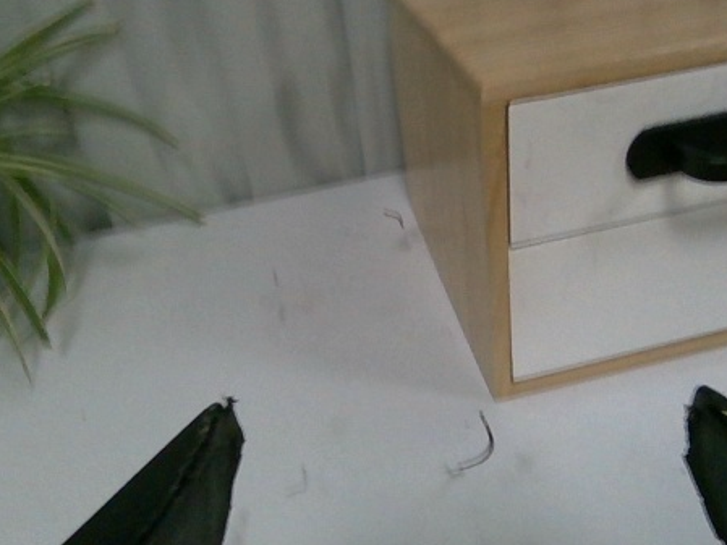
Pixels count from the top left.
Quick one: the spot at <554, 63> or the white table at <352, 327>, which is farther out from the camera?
white table at <352, 327>
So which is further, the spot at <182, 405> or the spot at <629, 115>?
spot at <182, 405>
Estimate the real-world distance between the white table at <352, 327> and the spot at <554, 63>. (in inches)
10.2
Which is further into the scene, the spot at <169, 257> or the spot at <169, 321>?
spot at <169, 257>
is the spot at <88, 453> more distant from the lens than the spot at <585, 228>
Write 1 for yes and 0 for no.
1
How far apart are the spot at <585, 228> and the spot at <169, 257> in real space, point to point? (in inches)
15.8
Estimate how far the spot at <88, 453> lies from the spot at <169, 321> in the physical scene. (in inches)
5.2
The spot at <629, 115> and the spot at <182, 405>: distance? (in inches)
13.2
